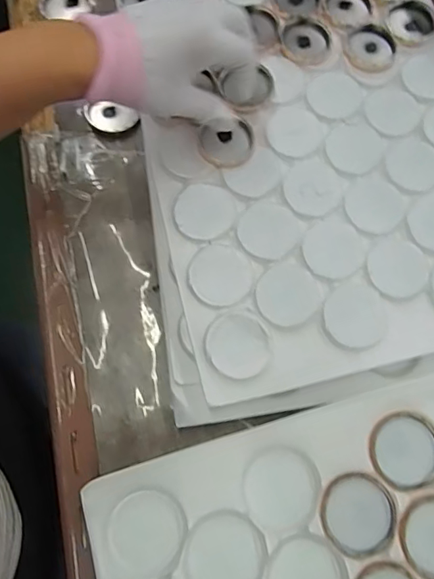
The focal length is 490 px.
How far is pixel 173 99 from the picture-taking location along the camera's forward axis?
0.335 metres

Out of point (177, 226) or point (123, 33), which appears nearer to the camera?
point (123, 33)

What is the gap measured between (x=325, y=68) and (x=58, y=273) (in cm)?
30.3

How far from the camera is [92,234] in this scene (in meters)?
0.428

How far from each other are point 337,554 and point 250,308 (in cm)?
17.6

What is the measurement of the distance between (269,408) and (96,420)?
5.30 inches

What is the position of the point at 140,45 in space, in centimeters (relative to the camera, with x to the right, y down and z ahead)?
(-5.0, -15.8, 31.0)

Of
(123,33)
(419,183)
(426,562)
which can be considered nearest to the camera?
(123,33)

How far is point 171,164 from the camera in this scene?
1.360ft

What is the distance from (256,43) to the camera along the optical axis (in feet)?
1.456

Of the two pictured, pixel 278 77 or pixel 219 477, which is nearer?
pixel 219 477

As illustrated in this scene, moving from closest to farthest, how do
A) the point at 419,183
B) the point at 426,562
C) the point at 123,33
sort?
the point at 123,33 → the point at 426,562 → the point at 419,183

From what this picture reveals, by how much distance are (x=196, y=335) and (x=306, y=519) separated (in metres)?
0.146

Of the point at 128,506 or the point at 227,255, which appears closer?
the point at 128,506

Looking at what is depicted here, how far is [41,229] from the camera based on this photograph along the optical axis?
42.7cm

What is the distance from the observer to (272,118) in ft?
1.407

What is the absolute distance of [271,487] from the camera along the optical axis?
0.352 metres

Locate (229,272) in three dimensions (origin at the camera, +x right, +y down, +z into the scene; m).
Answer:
(0.010, -0.014, 0.395)

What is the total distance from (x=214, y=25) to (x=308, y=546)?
0.359 m

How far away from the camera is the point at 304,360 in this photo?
1.251ft

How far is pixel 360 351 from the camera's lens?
384 millimetres

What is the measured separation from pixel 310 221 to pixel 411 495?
8.45 inches

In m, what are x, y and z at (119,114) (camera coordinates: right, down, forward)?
(-0.093, -0.166, 0.458)
